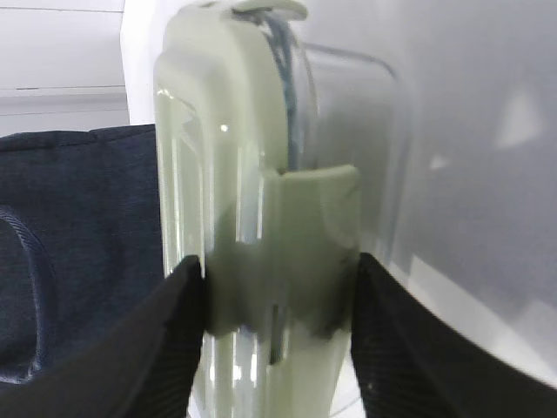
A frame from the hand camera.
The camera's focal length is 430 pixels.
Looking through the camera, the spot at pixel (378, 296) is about 9.3 cm away.
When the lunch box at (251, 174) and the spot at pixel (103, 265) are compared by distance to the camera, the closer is the lunch box at (251, 174).
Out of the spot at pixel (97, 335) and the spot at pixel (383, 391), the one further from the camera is the spot at pixel (97, 335).
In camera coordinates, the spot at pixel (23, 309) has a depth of 30.9 cm.
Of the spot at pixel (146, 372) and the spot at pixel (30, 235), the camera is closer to the spot at pixel (146, 372).
